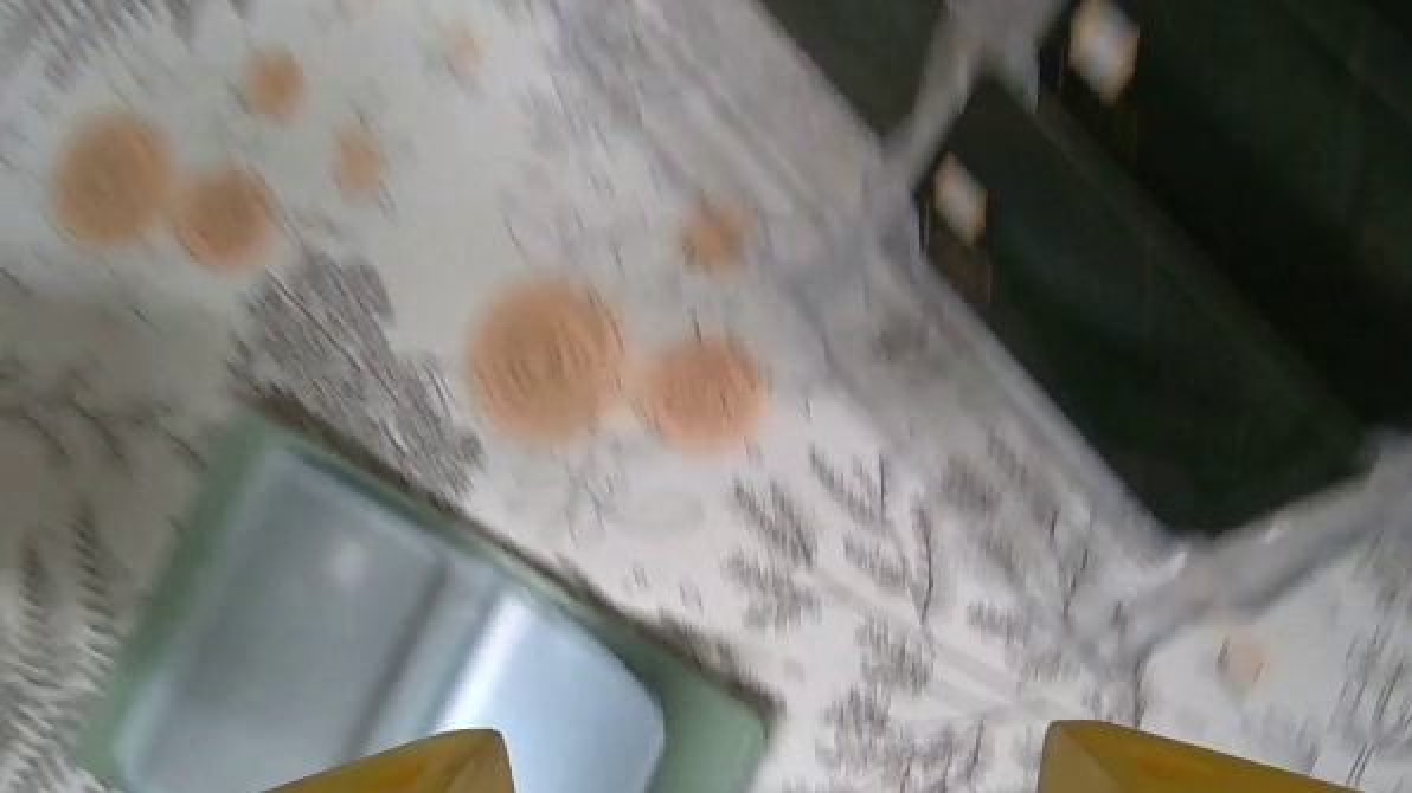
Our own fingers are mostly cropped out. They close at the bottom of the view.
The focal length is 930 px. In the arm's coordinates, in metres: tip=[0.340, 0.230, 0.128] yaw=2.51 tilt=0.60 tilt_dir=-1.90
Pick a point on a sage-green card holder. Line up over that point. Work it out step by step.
Sage-green card holder: at (323, 619)
Spot straight below the gripper: (874, 638)
Gap right in the picture ≈ -0.133 m
Gap up in the picture ≈ 0.004 m
Picture right, in the arm's axes = (cos(yaw), sin(yaw)) = (cos(2.51), sin(2.51)) = (-0.807, 0.590)
Picture up, in the arm's axes = (-sin(yaw), cos(yaw)) = (-0.590, -0.807)
Move = gap right × picture right + gap up × picture up = -0.133 × (-0.807, 0.590) + 0.004 × (-0.590, -0.807) = (0.105, -0.082) m
Goal = tip + move = (0.340, 0.230) + (0.105, -0.082) = (0.445, 0.148) m
Length of the move = √(0.105² + (-0.082)²) = 0.133 m
Lined up before the move (within 0.02 m)? 0.133 ≥ 0.02, so no
